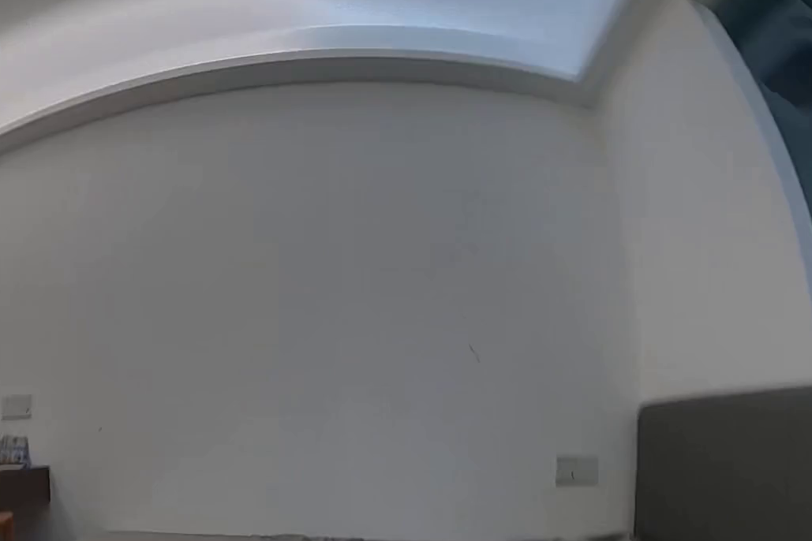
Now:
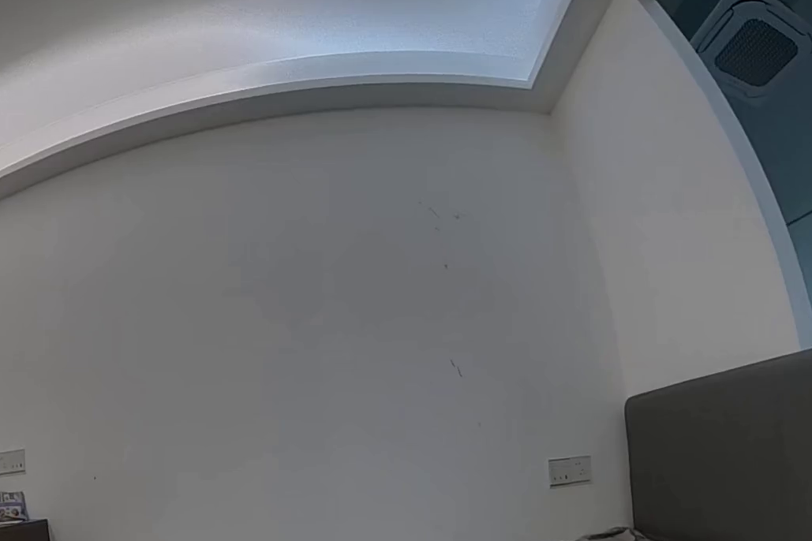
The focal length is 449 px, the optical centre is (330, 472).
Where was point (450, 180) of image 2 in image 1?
[488, 166]
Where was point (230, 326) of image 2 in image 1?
[252, 289]
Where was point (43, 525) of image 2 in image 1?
[45, 472]
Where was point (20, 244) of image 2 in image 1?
[46, 190]
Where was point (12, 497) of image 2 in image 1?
[15, 441]
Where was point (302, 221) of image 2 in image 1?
[334, 191]
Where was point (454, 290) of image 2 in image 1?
[481, 277]
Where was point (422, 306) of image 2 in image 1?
[447, 289]
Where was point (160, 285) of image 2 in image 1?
[184, 242]
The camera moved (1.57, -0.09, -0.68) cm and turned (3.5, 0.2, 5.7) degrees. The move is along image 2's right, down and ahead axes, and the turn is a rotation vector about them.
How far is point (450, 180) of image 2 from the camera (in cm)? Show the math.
In image 1: (488, 166)
Lens distortion: too large to triangulate
Depth ≈ 149.1 cm
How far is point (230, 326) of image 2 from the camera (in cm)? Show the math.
In image 1: (252, 289)
Lens distortion: too large to triangulate
Depth ≈ 152.7 cm
